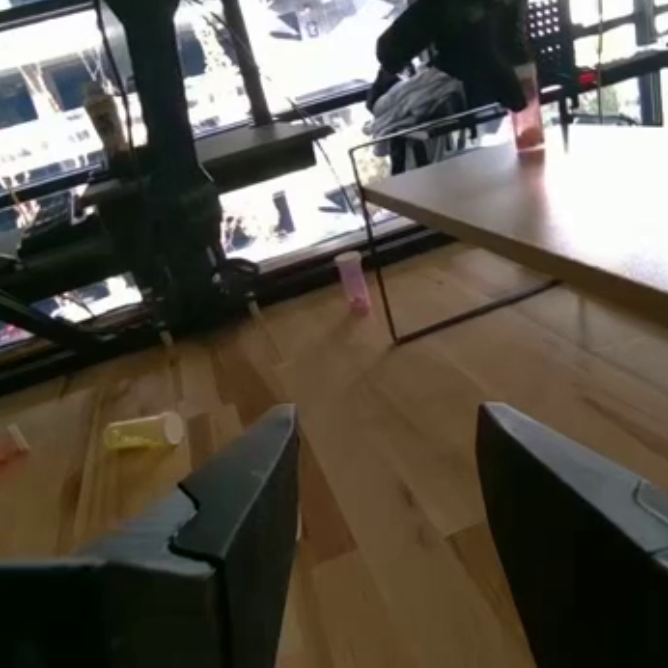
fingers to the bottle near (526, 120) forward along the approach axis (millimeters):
409
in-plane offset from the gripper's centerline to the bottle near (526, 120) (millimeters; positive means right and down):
(132, -31)
